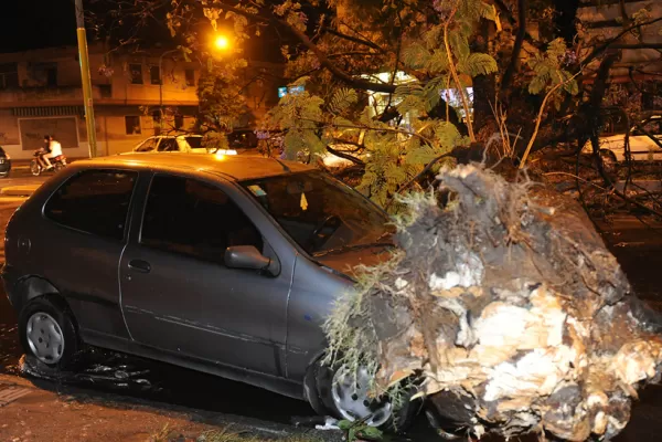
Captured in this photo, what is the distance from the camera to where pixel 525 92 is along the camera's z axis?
7.56 metres

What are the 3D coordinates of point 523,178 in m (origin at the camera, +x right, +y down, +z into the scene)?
(0.80, -0.18, 2.65)

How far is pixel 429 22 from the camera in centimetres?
795

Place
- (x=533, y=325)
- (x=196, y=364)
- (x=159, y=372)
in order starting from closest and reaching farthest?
(x=533, y=325) → (x=196, y=364) → (x=159, y=372)

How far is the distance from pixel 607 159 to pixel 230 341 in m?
6.20

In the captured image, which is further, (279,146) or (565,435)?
(279,146)

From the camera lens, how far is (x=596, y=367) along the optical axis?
93.7 inches

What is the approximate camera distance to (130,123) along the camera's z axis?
41312 millimetres

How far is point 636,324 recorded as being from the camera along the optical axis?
2.56 m

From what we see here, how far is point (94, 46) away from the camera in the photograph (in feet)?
119

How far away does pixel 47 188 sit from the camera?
17.8 ft

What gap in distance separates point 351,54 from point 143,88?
110 feet

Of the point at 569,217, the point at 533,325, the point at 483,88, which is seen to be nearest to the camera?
the point at 533,325

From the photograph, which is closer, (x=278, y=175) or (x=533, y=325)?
(x=533, y=325)

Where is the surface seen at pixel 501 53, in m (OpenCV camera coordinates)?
(2.25, -2.21, 8.38)

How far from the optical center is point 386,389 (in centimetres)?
257

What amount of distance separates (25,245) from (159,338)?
5.35ft

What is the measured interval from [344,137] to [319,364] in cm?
299

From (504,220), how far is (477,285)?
0.27 metres

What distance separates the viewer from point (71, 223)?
16.9 feet

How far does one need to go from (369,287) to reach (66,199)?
3.63 meters

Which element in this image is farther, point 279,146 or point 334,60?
point 334,60

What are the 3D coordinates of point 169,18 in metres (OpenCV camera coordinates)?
(-2.37, -2.97, 9.32)
